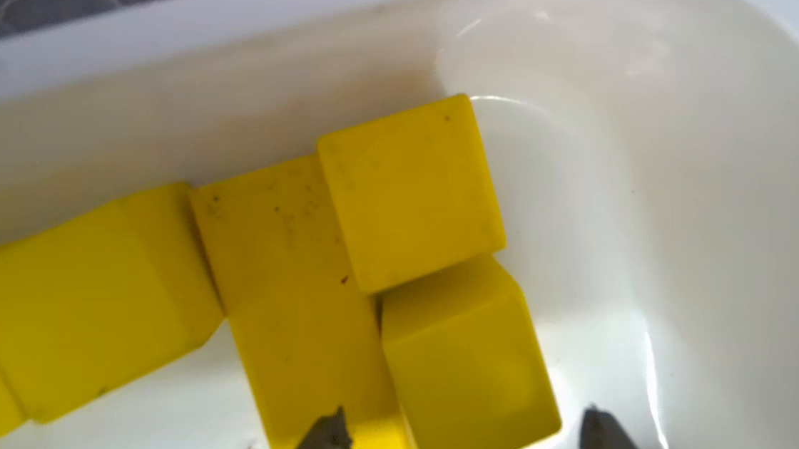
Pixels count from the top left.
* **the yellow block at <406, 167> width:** 0.031 metres
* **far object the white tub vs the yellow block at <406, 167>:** The white tub
